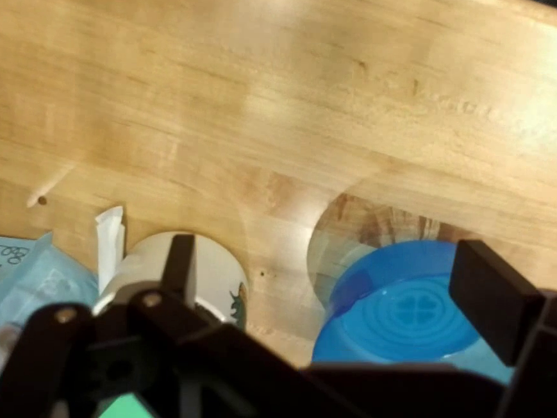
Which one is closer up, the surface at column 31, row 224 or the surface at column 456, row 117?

The surface at column 456, row 117

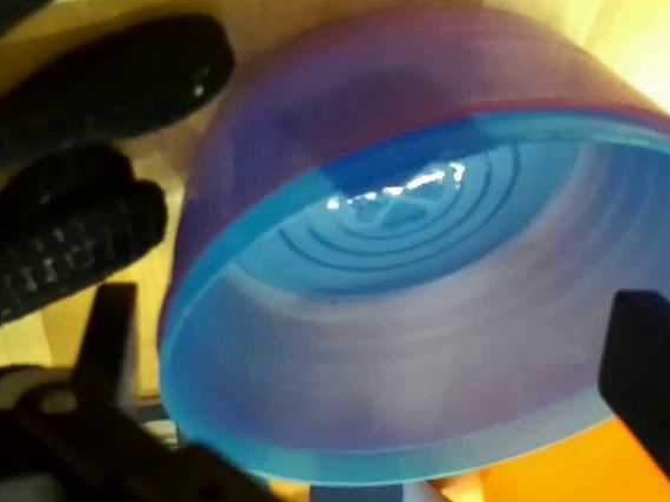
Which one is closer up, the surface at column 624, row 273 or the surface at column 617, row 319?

The surface at column 617, row 319

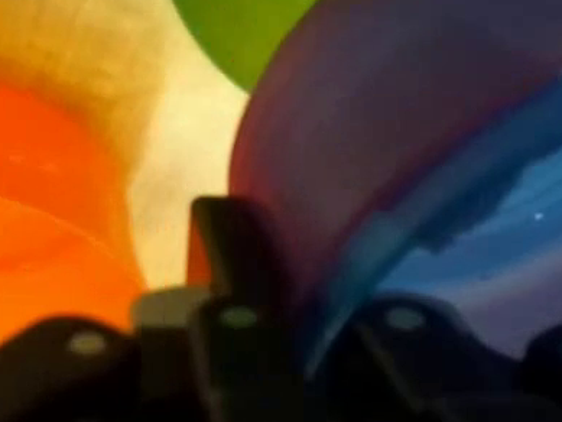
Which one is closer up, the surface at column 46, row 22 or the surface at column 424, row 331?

The surface at column 424, row 331

